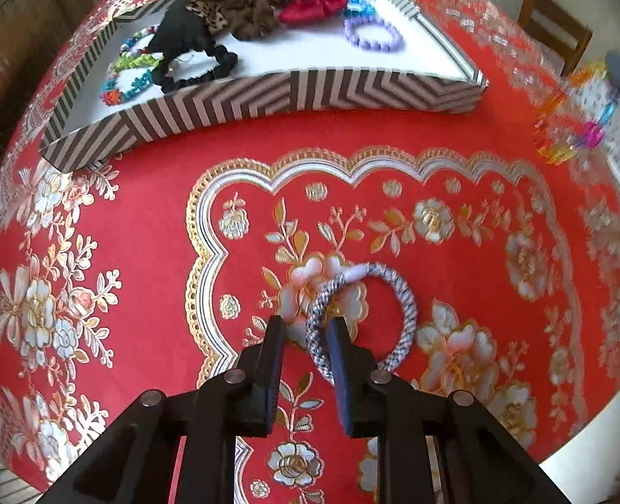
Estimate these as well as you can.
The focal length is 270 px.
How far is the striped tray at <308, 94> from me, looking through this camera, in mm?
Close to 147 mm.
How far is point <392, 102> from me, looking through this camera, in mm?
Close to 162 mm.
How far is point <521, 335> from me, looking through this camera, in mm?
Close to 133 mm.
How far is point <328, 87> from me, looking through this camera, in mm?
Close to 142 mm.
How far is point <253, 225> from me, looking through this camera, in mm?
Close to 143 mm.
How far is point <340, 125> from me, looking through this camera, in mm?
Close to 164 mm.
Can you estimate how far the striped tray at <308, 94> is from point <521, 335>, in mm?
About 203 mm, straight-line.
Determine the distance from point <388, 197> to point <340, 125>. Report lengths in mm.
It comes to 58 mm.
